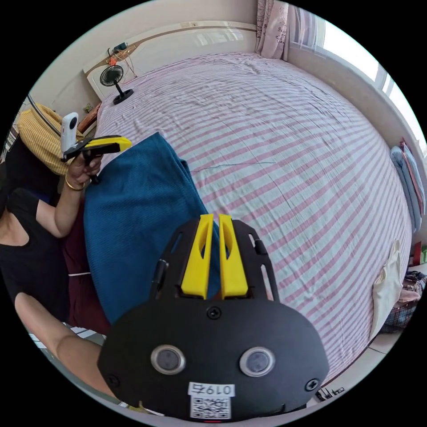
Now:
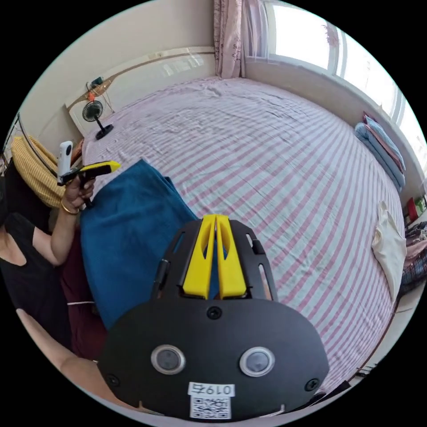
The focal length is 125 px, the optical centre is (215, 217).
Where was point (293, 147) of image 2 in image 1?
[333, 154]
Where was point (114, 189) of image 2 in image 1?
[122, 165]
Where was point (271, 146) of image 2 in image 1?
[311, 146]
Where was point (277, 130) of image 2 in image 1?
[319, 129]
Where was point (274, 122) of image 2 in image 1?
[316, 118]
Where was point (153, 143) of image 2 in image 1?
[174, 114]
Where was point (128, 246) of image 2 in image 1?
[132, 235]
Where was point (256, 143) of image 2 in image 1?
[295, 139]
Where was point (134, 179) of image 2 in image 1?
[145, 156]
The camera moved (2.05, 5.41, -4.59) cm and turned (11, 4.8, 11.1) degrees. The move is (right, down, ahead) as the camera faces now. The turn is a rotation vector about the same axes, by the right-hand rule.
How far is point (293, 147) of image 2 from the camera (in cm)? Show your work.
Match in image 1: (333, 154)
Lens distortion: too large to triangulate
Depth ~ 39.7 cm
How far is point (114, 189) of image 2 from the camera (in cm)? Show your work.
Match in image 1: (122, 165)
Lens distortion: too large to triangulate
Depth ~ 35.5 cm
